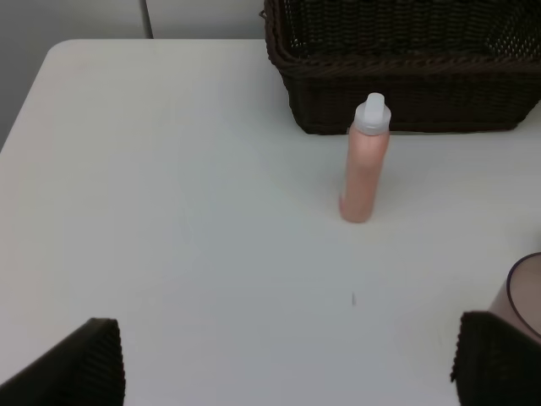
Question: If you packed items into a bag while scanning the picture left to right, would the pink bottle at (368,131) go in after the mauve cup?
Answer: No.

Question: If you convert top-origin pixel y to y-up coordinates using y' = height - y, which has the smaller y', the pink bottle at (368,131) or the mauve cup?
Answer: The mauve cup.

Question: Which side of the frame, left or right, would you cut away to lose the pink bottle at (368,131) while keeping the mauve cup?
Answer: Left.

